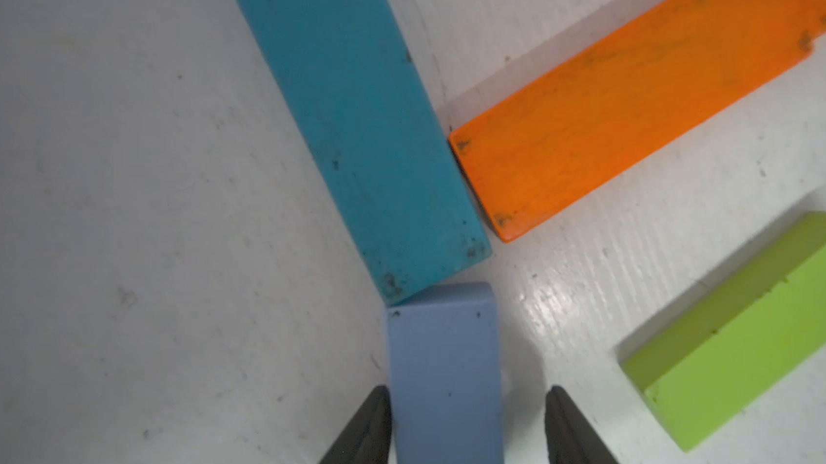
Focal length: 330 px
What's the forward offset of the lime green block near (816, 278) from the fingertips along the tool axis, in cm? 0.9cm
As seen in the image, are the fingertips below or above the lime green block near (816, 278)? below
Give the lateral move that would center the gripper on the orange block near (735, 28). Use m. 0.067m right
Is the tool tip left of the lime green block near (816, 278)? yes
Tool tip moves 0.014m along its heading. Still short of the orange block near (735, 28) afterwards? yes
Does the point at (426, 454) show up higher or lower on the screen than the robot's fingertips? lower
